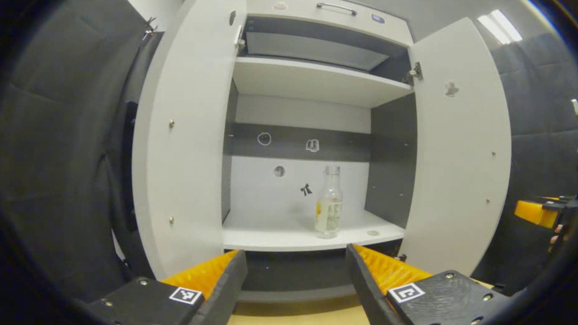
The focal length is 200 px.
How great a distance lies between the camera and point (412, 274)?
89mm

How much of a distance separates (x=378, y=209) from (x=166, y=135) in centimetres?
67.7

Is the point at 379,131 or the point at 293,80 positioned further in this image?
the point at 379,131

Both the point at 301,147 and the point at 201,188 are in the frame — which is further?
the point at 301,147

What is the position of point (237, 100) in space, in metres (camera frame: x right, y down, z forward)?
(-0.179, -0.238, 0.631)

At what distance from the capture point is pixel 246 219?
57.0cm

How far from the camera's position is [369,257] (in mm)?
127

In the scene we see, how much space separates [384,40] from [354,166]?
510 mm

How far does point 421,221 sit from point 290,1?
743 mm

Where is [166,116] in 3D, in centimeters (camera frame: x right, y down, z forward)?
(-9.6, -3.9, 12.8)

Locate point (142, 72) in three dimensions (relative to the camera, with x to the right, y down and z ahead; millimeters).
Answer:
(-783, -514, 717)

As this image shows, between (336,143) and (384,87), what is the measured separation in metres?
0.291

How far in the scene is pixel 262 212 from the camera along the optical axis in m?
0.664

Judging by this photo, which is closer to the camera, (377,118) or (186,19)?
(186,19)

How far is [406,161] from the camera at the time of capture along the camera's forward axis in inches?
19.67

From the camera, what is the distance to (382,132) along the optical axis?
630 millimetres

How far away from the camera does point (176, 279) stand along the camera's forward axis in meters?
0.091

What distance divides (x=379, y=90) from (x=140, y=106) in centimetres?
57.4

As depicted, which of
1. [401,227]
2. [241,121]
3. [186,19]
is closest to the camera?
[186,19]

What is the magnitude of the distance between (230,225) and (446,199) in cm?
54.5

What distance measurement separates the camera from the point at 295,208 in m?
0.685

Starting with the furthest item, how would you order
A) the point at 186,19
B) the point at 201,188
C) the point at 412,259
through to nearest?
the point at 412,259, the point at 201,188, the point at 186,19

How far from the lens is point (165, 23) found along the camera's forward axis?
1213mm
